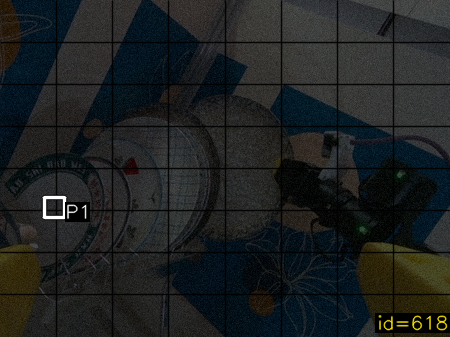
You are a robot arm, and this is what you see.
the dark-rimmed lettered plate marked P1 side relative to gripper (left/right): left
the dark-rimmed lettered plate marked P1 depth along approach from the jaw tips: 285 mm
